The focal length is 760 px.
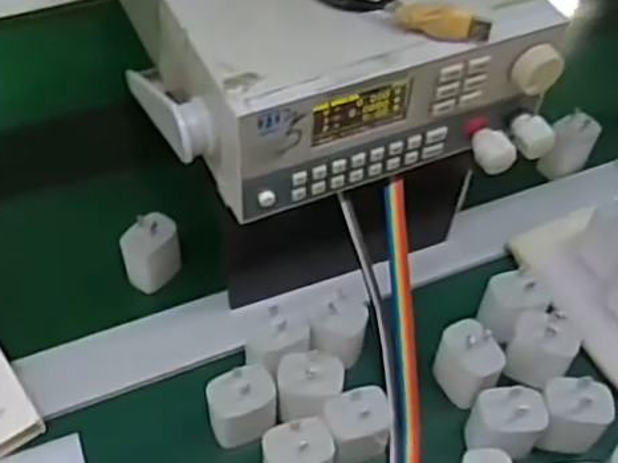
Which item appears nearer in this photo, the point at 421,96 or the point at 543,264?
the point at 421,96

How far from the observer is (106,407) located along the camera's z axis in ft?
1.626

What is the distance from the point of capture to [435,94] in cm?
45.0

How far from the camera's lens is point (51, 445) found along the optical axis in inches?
18.91

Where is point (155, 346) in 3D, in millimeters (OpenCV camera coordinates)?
(-105, 79, 519)

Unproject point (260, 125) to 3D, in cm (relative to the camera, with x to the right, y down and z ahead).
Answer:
(-2.6, -5.7, 40.9)

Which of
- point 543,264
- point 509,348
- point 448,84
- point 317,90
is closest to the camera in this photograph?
point 317,90

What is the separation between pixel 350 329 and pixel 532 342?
0.117 meters

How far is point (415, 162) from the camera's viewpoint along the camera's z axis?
0.487 metres

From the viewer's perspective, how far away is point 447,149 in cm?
49.3

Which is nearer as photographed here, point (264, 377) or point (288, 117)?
point (288, 117)

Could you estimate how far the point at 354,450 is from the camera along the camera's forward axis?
18.92 inches

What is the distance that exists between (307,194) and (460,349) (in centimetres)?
14.0

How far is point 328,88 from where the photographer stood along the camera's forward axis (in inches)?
15.89

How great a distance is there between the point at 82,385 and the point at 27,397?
0.036 meters

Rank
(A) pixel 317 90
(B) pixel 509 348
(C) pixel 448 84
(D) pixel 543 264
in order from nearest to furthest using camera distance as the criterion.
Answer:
(A) pixel 317 90 → (C) pixel 448 84 → (B) pixel 509 348 → (D) pixel 543 264

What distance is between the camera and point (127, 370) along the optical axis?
0.510 meters

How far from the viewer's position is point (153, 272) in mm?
558

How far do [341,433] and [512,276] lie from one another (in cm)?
16.1

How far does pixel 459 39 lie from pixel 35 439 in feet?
1.168

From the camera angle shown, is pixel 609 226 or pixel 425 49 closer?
pixel 425 49

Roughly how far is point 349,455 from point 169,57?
0.288 meters

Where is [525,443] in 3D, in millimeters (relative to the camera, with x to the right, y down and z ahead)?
(138, 135, 491)
